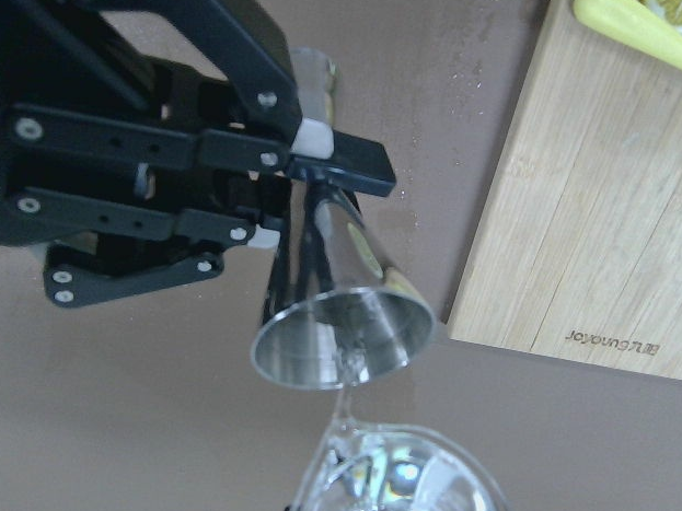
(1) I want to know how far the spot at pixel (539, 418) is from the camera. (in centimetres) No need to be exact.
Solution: About 45 cm
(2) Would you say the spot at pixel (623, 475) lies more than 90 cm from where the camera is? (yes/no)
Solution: No
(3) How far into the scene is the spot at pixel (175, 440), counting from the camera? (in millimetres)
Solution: About 497 mm
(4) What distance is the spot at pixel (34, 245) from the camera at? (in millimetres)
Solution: About 161 mm
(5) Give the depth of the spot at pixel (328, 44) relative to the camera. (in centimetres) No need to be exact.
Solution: About 31 cm
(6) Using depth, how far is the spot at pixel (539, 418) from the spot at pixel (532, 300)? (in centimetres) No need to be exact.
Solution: About 14 cm
